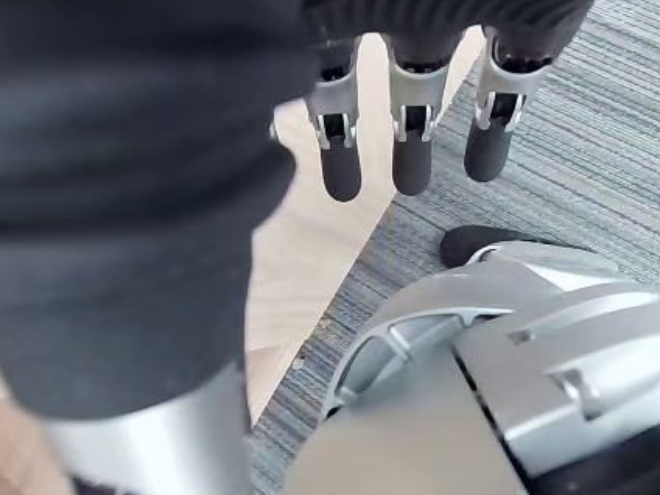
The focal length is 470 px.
What's the depth to the surface at (492, 72)?
A: 40 millimeters
B: 142 millimeters
C: 75 millimeters
D: 269 millimeters
B
quick q: the surface at (610, 305) under 220 millimeters from the cam?
A: Yes
B: No
A
Which is the closer of the two, the surface at (11, 369) or the surface at (399, 389)?
A: the surface at (399, 389)
B: the surface at (11, 369)
B
What's the distance between the surface at (399, 389) and the surface at (265, 313)?
A: 387 millimeters
B: 666 millimeters
A
Find the depth of the surface at (265, 313).
A: 844 millimeters
B: 1496 millimeters
C: 476 millimeters
C
How far back from the lens is the surface at (459, 375)?
A: 413 millimeters
B: 92 millimeters
C: 195 millimeters
B
What is the distance between the camera and the surface at (375, 377)?
A: 49 millimeters
B: 23 millimeters
C: 105 millimeters
C
what's the real distance the surface at (459, 375) to the surface at (492, 72)
A: 96 millimeters
B: 182 millimeters
A
